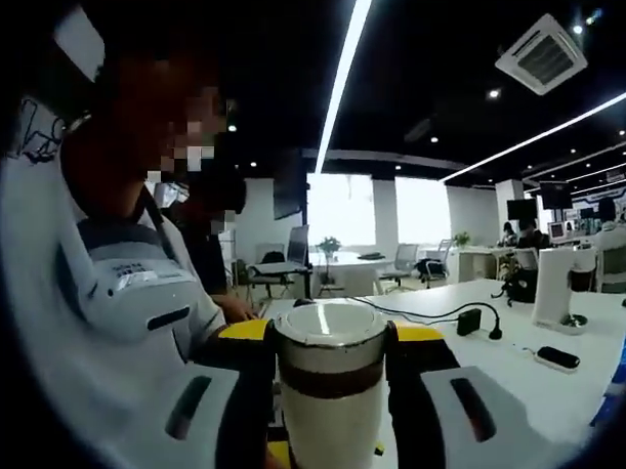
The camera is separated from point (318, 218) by 4.98 m.
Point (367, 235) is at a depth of 5.02 m.
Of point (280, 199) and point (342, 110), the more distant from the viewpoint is point (342, 110).
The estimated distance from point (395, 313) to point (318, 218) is 4.35 m.
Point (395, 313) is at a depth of 0.68 m.
